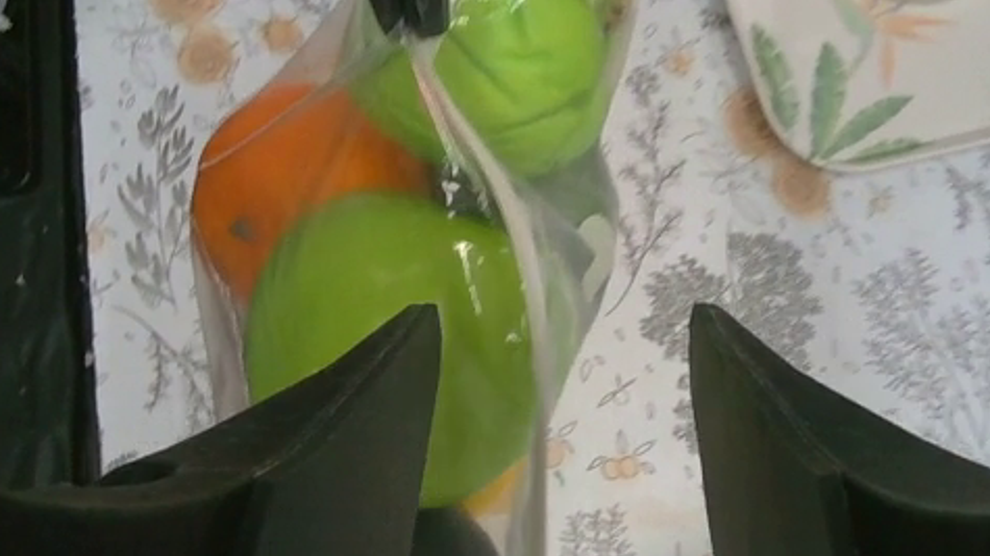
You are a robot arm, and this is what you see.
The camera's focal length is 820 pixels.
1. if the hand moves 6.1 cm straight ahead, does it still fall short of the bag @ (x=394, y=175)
no
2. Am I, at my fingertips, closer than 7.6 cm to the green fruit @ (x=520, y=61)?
yes
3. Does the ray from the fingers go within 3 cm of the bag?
no
